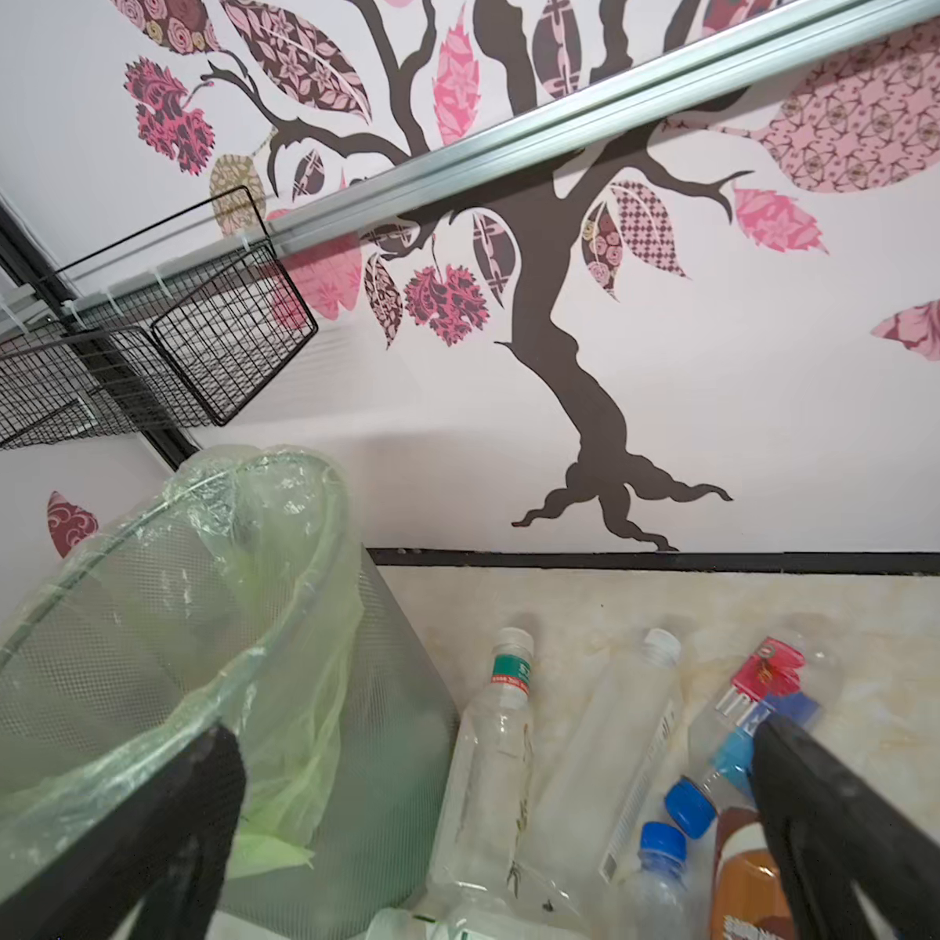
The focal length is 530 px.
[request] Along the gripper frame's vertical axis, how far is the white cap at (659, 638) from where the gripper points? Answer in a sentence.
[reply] The up/down move of the end effector in its own frame that lines it up with the white cap at (659, 638) is 26 cm down.
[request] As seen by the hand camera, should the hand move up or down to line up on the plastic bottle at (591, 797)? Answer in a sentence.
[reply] The gripper, to aim squarely at the plastic bottle at (591, 797), must move in the image down.
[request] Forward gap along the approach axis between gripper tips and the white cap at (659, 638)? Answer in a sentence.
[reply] The forward offset of the white cap at (659, 638) from the gripper's fingertips along the approach axis is 28 cm.
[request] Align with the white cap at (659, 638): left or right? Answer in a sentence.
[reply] Aligning the TCP with the white cap at (659, 638) requires a shift to the right.
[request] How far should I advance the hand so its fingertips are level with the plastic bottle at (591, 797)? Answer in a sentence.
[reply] Ignoring sideways offset, the plastic bottle at (591, 797) is ahead of the fingertips along the gripper's axis by 17 cm.
